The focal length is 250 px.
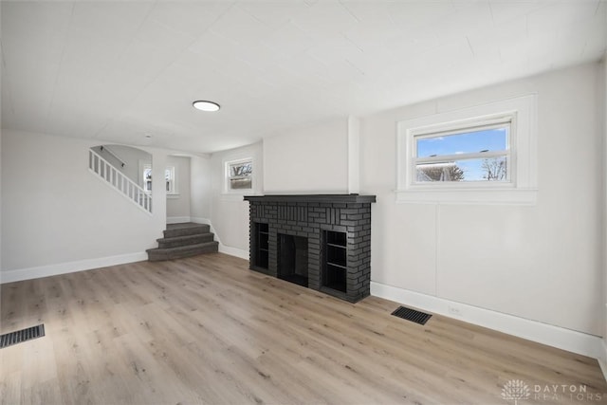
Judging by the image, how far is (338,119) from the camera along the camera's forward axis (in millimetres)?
3633

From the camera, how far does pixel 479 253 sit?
2.69 metres

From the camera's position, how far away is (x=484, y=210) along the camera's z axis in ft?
8.75

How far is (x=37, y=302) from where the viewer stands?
332 cm

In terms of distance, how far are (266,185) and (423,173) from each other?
2.72m

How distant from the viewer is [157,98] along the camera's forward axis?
286cm

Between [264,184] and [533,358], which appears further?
[264,184]

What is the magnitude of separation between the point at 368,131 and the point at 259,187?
2.65m

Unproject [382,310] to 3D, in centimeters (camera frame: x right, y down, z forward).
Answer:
(95, 130, 304)

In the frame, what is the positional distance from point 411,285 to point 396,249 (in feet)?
1.49

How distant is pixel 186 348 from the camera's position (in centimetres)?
228

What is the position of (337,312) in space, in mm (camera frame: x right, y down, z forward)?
(399, 1303, 3002)

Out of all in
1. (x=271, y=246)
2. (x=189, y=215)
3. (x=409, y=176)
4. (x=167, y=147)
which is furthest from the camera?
(x=189, y=215)

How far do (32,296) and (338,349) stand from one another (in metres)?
4.26

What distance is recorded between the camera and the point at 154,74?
2309mm

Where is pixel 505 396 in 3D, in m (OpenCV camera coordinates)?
(1.39, 1.33, 1.74)

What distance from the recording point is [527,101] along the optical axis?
7.91ft

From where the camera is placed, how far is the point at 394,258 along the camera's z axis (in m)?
3.31

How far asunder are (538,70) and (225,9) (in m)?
2.67

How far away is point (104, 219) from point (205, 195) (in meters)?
2.36

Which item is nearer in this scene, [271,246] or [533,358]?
[533,358]

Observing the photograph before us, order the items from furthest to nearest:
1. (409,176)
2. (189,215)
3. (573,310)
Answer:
(189,215) → (409,176) → (573,310)

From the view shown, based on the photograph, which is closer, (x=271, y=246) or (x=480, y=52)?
(x=480, y=52)
